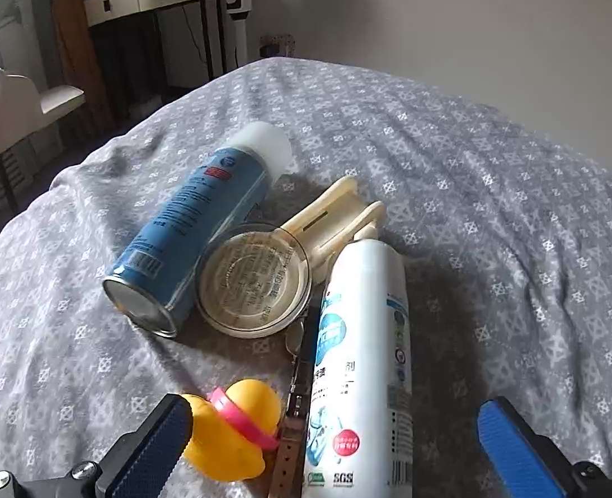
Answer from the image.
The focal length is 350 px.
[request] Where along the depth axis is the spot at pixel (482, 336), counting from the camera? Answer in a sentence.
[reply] The photo places the spot at pixel (482, 336) at a depth of 0.179 meters.
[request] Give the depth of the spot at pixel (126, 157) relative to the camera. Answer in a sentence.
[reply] By my estimate, the spot at pixel (126, 157) is 0.338 meters from the camera.
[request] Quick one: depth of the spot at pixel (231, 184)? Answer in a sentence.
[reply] The spot at pixel (231, 184) appears at a camera distance of 0.207 meters.
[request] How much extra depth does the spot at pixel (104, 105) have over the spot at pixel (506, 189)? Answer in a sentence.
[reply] The depth of the spot at pixel (104, 105) exceeds that of the spot at pixel (506, 189) by 0.999 meters.
